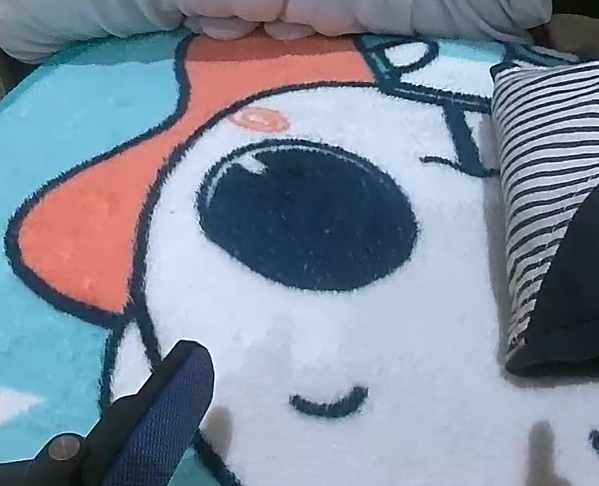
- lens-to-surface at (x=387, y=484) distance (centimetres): 14.0
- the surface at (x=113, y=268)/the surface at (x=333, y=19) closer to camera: surface at (x=113, y=268)
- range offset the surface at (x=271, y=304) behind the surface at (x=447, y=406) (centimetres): 3.6
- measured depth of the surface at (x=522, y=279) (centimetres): 15.7
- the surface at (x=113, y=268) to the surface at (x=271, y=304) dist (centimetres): 7.6
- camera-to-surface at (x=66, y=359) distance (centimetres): 18.0
